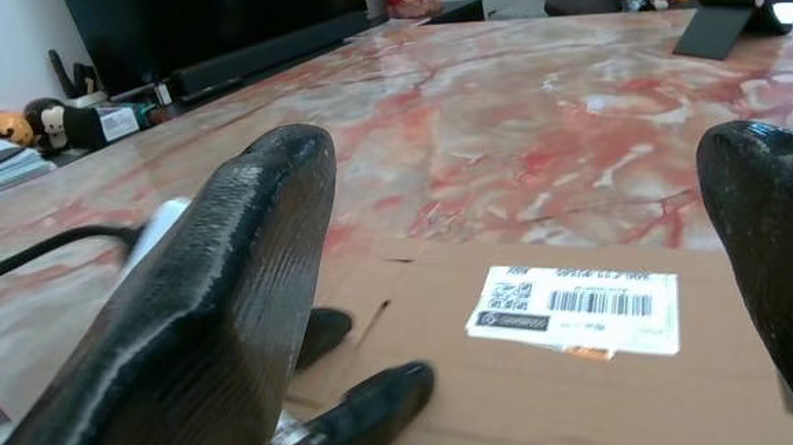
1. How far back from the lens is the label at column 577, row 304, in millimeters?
279 millimeters
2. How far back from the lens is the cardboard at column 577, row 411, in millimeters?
222 millimeters
